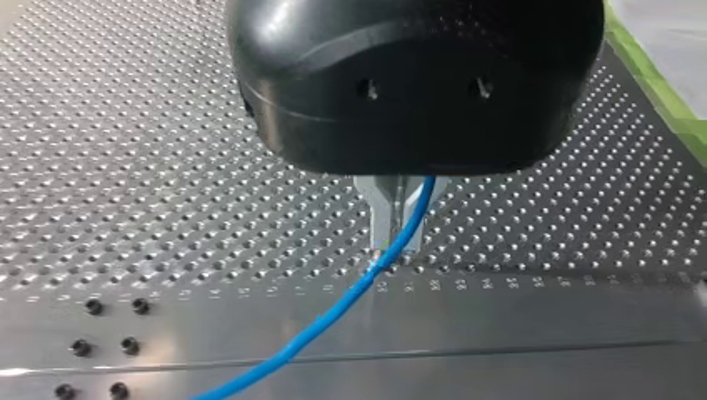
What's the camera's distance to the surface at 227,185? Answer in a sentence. The distance from the camera to the surface at 227,185 is 0.435 m.
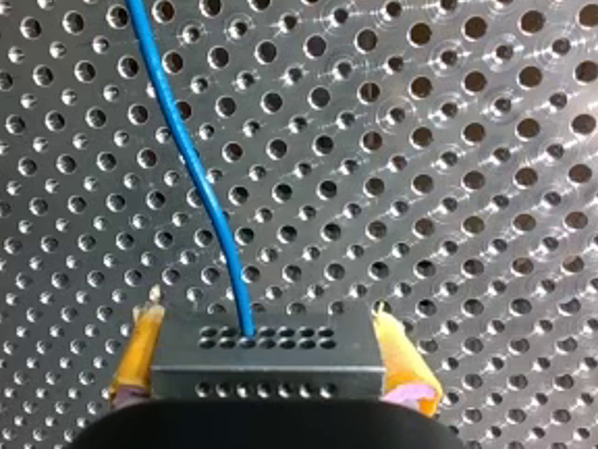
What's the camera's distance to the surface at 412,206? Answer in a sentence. The distance from the camera to the surface at 412,206 is 0.274 m.
